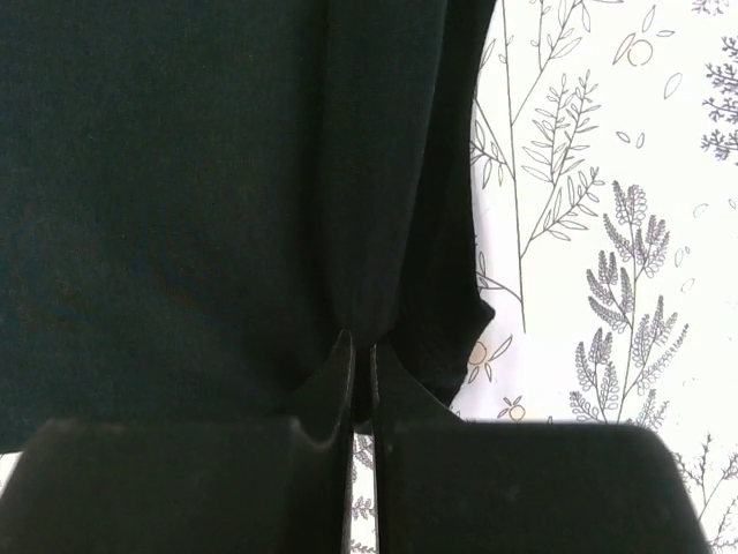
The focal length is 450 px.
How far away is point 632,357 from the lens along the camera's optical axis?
15.6 centimetres

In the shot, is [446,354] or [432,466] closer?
[432,466]

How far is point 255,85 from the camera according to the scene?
144 millimetres

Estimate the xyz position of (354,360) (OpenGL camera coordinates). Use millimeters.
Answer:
(-4, -20, -118)

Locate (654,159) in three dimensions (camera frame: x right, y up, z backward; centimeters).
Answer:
(9.1, 3.9, -14.2)

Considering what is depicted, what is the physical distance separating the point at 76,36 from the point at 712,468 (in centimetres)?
26.3

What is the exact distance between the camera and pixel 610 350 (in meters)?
0.156

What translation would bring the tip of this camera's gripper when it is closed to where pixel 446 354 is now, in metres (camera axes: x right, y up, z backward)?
(0.029, -0.006, -0.010)

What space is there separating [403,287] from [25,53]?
0.146 m

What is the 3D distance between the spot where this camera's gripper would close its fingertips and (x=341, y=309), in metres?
0.013

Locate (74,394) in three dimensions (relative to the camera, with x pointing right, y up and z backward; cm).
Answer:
(-11.3, -4.3, -17.2)

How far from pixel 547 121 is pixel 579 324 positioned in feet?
0.225

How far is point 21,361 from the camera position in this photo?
0.569 feet

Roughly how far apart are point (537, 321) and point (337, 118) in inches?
3.75

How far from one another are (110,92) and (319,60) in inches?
2.75

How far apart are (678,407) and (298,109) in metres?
0.166

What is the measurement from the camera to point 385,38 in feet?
0.439

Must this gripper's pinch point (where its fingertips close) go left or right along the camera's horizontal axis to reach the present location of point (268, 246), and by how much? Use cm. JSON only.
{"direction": "left", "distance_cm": 3.4}

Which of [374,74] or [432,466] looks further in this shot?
[374,74]

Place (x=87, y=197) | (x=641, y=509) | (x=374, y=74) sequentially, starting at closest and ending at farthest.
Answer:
(x=641, y=509) → (x=374, y=74) → (x=87, y=197)

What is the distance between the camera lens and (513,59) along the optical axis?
14.0 cm

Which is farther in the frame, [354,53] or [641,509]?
[354,53]

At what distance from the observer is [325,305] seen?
162 mm

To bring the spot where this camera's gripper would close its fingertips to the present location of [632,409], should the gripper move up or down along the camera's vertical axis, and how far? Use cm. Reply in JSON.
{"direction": "down", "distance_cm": 2.6}

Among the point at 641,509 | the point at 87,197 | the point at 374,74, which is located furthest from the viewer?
the point at 87,197

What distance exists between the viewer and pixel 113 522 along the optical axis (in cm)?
3.0

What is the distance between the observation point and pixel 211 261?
6.22 inches
